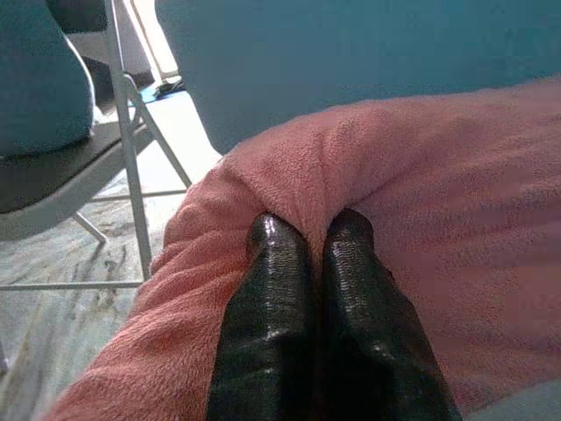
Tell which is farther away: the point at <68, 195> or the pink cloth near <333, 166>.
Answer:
the point at <68, 195>
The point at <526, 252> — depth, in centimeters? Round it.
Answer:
9 cm
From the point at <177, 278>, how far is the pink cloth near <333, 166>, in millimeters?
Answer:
53 mm
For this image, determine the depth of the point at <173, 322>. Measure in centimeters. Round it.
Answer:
8 cm
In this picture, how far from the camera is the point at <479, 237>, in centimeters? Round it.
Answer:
10 cm
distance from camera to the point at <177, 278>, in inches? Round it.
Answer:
4 in
